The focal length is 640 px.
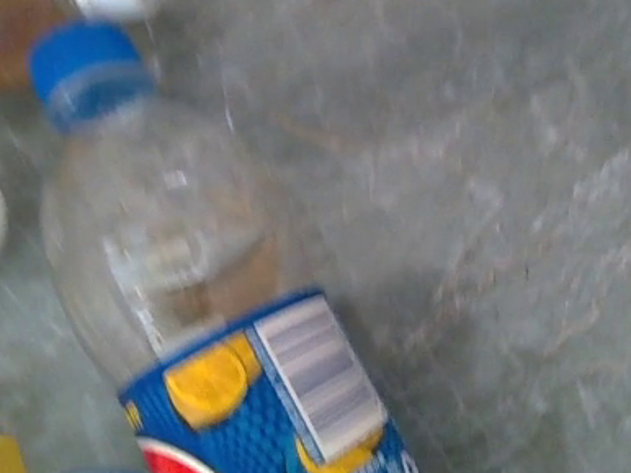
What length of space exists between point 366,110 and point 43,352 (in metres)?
0.129

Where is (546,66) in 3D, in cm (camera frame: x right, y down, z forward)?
(7.1, -5.2, 19.1)

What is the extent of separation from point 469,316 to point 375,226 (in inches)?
1.53

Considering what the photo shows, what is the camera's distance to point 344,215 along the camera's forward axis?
197mm

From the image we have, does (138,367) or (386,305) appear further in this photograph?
(386,305)

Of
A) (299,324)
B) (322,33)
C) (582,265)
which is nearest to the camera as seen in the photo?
(299,324)

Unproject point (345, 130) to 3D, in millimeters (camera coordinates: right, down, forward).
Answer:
(10, -33, 199)

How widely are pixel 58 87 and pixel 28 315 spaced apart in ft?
0.260

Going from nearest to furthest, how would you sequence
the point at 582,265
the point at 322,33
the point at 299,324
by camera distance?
the point at 299,324
the point at 582,265
the point at 322,33

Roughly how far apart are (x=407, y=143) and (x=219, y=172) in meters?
0.058

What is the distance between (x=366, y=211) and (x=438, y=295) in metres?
0.033

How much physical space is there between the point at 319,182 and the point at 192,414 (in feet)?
0.281

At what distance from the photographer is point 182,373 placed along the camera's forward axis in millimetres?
141

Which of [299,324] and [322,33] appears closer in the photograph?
[299,324]

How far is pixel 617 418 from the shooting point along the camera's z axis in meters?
0.177

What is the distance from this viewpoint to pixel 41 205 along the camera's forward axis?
8.42 inches

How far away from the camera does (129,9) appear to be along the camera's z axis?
180mm

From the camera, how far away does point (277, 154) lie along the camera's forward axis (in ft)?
0.663

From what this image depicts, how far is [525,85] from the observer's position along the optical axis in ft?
0.628

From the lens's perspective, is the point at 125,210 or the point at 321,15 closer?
the point at 125,210

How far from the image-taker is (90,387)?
20.4 centimetres

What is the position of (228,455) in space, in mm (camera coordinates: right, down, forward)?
(-19, 47, 138)

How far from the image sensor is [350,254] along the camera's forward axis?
0.195 m
